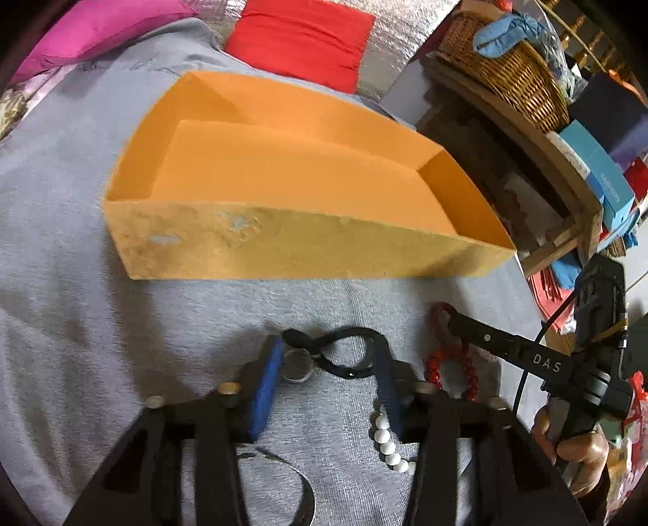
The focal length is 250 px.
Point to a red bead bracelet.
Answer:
(450, 364)

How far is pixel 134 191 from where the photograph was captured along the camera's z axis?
99mm

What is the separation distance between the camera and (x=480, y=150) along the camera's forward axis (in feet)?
2.380

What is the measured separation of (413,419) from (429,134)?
3.808ft

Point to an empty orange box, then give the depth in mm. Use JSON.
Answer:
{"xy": [307, 247], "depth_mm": 127}

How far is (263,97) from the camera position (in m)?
0.203

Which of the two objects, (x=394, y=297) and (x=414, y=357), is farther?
(x=394, y=297)

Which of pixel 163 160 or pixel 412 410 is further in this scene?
pixel 163 160

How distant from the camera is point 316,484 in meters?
0.100

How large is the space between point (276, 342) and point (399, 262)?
10.3cm

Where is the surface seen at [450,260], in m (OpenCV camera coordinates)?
(0.109, -0.015, 0.194)

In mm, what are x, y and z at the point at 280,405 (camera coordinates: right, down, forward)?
(-23, 68, 118)

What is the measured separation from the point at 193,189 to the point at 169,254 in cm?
8.3

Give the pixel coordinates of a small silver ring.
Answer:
(297, 364)

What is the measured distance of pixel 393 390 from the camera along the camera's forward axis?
7.7cm

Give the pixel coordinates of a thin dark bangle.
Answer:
[299,486]

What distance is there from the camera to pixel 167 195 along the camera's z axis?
14.7 centimetres

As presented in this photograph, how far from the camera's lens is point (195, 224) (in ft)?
0.297

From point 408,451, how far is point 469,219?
293 millimetres

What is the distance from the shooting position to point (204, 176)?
170 millimetres

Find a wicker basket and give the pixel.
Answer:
(502, 65)

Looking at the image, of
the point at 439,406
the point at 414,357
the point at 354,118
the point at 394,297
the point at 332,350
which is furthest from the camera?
the point at 354,118
